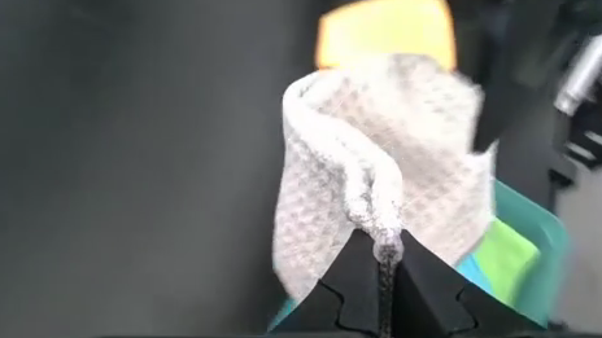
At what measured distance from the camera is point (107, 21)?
1.444 ft

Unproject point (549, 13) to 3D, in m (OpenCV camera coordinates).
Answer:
(0.097, -0.061, 0.155)

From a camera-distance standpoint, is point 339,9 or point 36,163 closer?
point 36,163

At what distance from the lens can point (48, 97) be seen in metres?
0.396

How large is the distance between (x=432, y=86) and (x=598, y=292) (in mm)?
1336

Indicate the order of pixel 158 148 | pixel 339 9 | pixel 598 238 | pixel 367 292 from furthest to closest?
pixel 598 238
pixel 339 9
pixel 158 148
pixel 367 292

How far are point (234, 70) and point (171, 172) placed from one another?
0.129m

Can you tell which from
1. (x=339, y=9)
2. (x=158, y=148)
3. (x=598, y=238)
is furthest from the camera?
(x=598, y=238)

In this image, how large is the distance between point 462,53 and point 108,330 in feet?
1.028

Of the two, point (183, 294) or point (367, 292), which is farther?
point (183, 294)

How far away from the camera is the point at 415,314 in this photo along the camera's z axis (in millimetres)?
71

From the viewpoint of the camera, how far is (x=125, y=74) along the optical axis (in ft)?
1.377

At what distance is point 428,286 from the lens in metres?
0.071

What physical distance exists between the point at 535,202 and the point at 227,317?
34.4cm

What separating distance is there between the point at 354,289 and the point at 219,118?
14.38 inches

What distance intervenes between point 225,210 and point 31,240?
147mm

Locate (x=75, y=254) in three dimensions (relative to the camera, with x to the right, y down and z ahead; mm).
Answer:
(-176, 68, 346)

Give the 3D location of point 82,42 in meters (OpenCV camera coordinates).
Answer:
(-0.208, -0.122, 0.426)

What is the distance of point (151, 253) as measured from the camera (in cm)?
35.6

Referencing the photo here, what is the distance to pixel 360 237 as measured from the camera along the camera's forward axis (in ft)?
0.318

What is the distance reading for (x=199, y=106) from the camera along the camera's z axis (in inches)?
16.53

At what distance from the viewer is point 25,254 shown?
34.1cm

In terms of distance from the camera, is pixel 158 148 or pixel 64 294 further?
pixel 158 148
